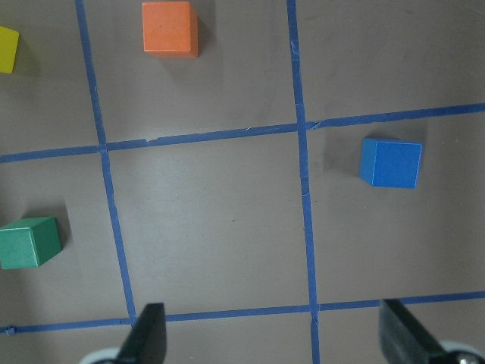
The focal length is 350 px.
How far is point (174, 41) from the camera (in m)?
0.362
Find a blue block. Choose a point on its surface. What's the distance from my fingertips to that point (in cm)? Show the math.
Where the fingertips would meet: at (269, 309), depth ≈ 16.0 cm
Blue block: at (389, 162), depth ≈ 37.5 cm
Ahead = object depth - fingertip depth = 37.5 - 16.0 = 21.5 cm
Right of the fingertips ≈ 14.3 cm
Down from the fingertips ≈ -7.8 cm
Total distance = √(ahead² + right² + down²) = √(21.5² + 14.3² + (-7.8)²) = 27.0 cm
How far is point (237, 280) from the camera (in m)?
0.464
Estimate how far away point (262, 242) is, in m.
0.451
